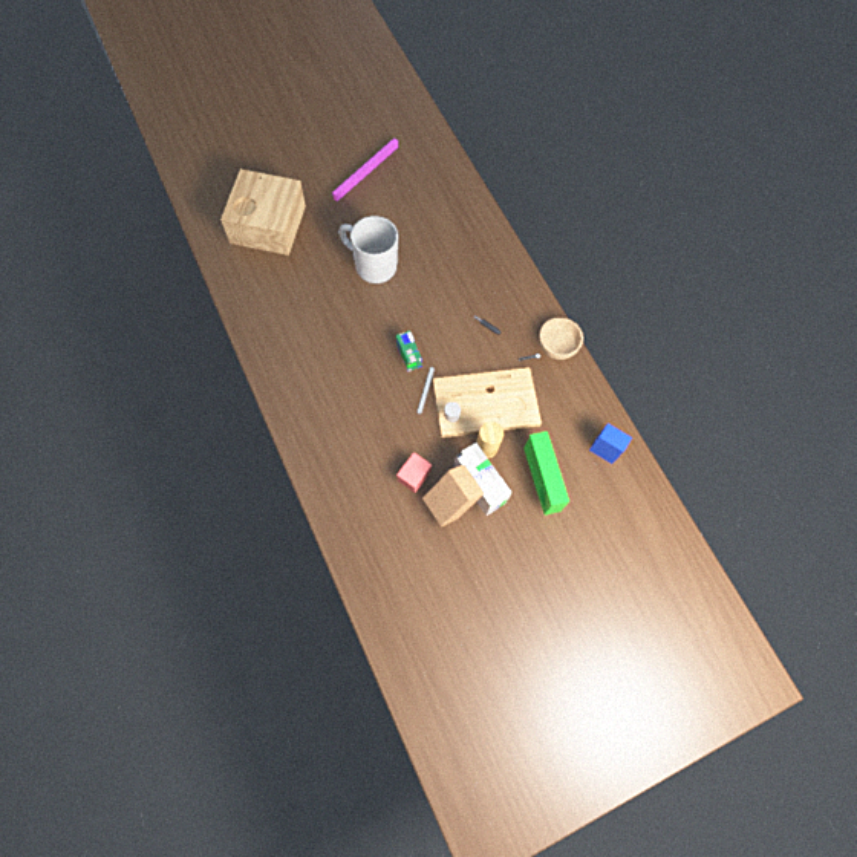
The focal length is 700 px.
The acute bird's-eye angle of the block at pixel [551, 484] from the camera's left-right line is 77 degrees.
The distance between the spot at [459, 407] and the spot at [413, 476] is 5.1 inches.
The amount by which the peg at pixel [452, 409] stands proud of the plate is 0.9 inches.
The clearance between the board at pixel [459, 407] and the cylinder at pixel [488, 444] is 0.3 inches.
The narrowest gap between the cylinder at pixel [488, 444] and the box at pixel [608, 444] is 5.6 inches.
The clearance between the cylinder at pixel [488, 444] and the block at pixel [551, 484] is 1.6 inches.
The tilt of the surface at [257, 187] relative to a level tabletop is 1 degree.
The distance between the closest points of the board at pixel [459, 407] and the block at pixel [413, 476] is 2.1 inches.
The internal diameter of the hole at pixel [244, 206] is 1.5 inches.
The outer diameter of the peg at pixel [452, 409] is 0.9 inches.
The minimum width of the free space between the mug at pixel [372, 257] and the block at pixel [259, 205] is 3.3 inches.
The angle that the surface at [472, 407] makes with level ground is 0 degrees.
